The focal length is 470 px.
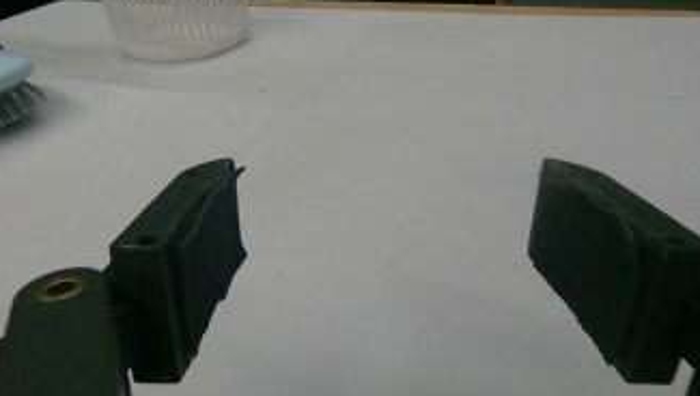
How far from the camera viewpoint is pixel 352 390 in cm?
15.0

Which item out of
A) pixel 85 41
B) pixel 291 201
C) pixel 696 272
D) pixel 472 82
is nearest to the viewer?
pixel 696 272

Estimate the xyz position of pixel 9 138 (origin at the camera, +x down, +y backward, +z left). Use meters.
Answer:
(-0.040, -0.312, 0.230)

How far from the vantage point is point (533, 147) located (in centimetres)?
24.6

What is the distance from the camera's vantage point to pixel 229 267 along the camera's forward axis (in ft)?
0.305

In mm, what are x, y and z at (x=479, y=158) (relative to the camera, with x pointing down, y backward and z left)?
(-21, -244, -67)

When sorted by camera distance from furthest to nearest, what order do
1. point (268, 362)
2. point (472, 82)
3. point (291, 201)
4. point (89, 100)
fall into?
point (89, 100)
point (472, 82)
point (291, 201)
point (268, 362)

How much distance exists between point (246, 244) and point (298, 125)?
104 millimetres

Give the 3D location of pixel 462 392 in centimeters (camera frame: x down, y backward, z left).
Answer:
(6.0, -14.7, -3.5)

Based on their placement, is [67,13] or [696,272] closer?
[696,272]

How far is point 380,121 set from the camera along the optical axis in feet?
0.929

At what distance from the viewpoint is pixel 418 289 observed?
0.180 meters

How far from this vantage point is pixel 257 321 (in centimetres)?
17.5

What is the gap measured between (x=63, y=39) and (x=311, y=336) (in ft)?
1.607

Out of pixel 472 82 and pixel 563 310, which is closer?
pixel 563 310

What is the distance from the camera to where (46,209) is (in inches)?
9.52

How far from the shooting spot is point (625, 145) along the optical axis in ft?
0.789

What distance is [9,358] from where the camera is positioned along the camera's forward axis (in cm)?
5.4

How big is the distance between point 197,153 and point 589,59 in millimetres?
274

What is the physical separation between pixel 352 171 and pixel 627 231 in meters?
0.178

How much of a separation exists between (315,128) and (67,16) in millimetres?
474

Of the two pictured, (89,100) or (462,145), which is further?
(89,100)

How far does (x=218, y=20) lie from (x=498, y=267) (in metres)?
0.320
